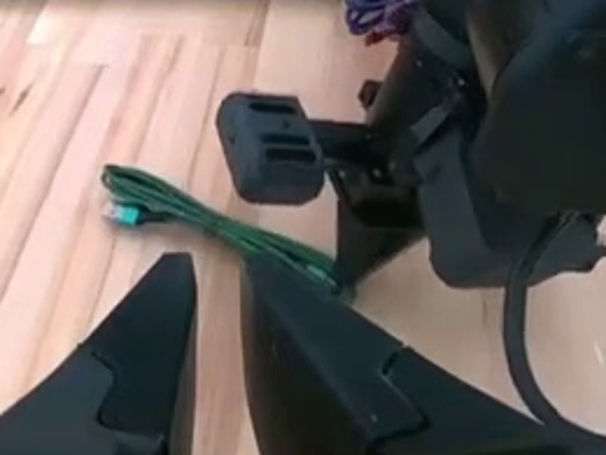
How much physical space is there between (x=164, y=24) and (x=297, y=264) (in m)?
0.252

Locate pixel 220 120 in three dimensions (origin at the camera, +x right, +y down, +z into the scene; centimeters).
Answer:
(-3.7, -4.8, 33.3)

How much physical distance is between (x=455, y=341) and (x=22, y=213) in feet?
0.848

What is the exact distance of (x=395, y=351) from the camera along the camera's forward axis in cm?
7.9

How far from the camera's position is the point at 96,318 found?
1.321ft

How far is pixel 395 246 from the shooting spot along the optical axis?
0.384 m

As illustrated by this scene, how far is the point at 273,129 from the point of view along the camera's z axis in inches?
12.60

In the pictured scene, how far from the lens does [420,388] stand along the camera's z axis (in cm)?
7.1

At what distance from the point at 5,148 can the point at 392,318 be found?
273 millimetres

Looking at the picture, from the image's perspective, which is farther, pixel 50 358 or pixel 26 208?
pixel 26 208

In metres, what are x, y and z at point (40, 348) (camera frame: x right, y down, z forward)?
(-0.139, 0.065, 0.390)

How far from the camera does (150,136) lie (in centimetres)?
48.9

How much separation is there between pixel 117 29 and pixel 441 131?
341mm

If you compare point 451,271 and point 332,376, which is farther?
point 451,271

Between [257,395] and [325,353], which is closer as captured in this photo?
[325,353]

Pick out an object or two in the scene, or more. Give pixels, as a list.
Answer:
- green cable [203,215]

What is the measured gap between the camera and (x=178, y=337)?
0.260 feet

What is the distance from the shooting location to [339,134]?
0.341 metres
